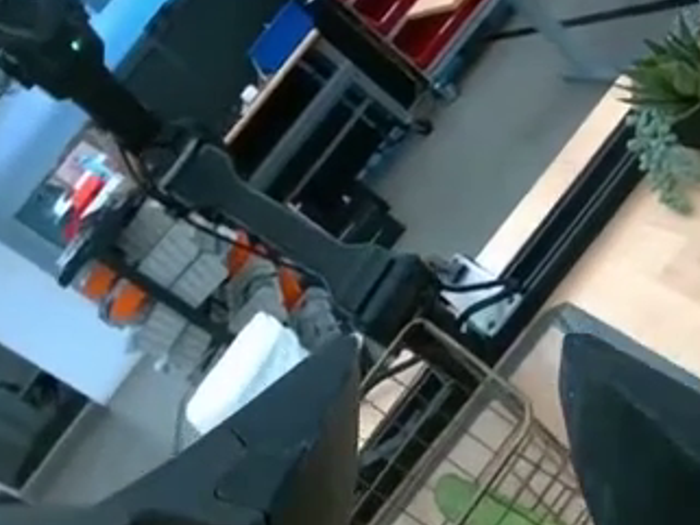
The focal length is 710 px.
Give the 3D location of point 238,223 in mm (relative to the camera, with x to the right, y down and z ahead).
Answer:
(-109, -39, 706)

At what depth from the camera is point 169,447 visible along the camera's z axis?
453.1cm

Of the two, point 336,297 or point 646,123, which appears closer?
point 646,123

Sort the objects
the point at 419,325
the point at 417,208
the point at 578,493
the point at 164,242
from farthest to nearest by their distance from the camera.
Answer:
1. the point at 417,208
2. the point at 164,242
3. the point at 419,325
4. the point at 578,493

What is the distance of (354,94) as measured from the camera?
4.273 meters

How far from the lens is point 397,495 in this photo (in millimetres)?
671

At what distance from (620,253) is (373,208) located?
3.057 m

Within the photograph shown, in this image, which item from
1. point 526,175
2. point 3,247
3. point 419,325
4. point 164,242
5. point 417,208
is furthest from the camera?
point 3,247

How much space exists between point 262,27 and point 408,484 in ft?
13.122

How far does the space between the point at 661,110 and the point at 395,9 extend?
12.694 ft

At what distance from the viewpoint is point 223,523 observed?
5.2 centimetres

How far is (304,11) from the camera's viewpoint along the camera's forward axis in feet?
13.541

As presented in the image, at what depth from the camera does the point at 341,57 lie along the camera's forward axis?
4177 millimetres

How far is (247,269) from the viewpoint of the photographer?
3013 millimetres

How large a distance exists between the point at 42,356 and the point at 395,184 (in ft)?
9.237

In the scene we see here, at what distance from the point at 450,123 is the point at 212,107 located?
1449mm

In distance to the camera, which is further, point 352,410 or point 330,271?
point 330,271

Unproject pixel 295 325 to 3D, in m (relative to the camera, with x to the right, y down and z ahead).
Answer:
(-0.215, 0.255, 2.894)

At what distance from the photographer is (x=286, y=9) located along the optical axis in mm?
4129

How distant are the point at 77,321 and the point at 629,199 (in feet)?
16.315

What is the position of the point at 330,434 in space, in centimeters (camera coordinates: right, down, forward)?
(-0.2, 1.9, 7.8)

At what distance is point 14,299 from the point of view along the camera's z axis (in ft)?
16.394

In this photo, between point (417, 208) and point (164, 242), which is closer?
point (164, 242)
